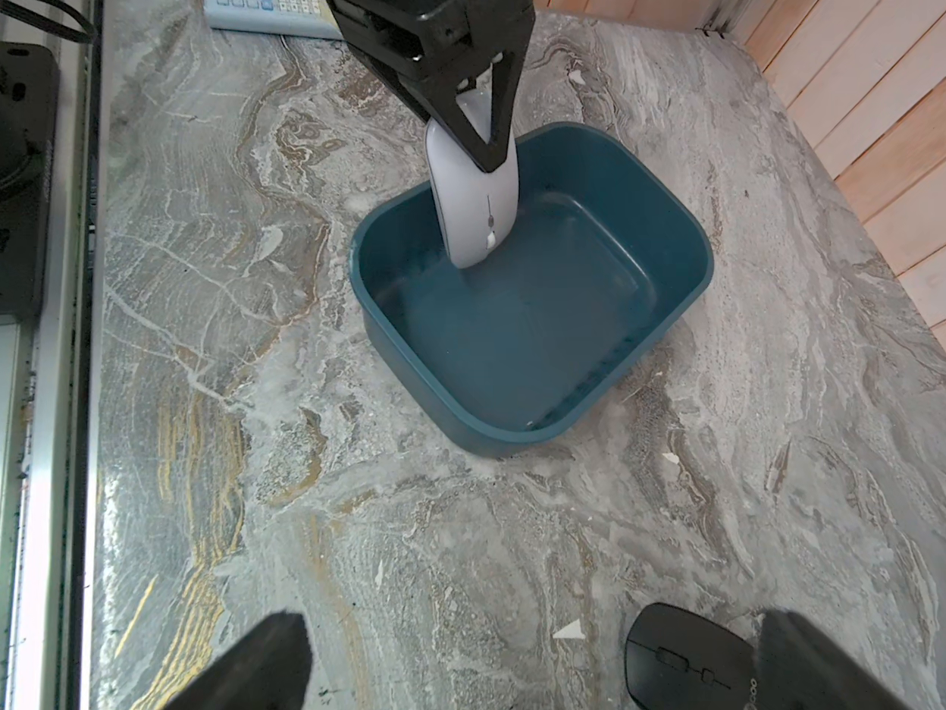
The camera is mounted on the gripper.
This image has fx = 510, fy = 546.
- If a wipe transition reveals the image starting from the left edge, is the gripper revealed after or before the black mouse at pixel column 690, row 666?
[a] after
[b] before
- b
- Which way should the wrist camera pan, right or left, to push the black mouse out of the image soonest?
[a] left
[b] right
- a
